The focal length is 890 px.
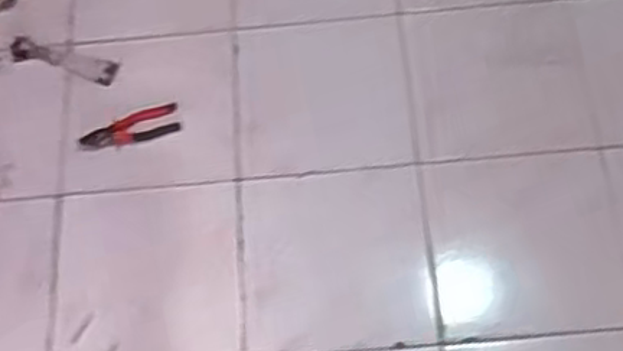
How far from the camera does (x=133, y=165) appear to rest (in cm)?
152.8

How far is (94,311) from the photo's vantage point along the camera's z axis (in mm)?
1443

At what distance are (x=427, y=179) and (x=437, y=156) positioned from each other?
0.047 m

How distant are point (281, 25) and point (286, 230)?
398mm

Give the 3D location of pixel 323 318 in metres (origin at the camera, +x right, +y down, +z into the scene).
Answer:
(0.019, 0.223, 1.400)

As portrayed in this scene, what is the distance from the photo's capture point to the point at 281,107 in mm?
1562

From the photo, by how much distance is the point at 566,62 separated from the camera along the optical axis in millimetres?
1522

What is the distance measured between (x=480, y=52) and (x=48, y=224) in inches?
31.26

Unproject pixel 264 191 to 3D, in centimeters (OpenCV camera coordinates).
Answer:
(-7.9, 2.7, 150.2)

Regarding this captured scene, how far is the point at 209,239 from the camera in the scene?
147.7 centimetres

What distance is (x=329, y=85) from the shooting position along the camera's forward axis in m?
1.572

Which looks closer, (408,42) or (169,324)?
(169,324)

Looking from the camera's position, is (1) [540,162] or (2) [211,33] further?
(2) [211,33]

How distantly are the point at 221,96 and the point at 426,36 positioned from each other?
0.379m

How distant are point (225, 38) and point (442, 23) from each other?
39.3cm

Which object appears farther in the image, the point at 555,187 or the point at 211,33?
the point at 211,33

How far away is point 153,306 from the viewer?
1.437m

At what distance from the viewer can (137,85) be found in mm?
1589

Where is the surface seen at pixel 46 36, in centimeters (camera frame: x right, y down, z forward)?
(-49.0, -25.6, 164.9)

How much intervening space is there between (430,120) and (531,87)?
180mm

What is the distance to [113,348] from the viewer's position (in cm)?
140.4
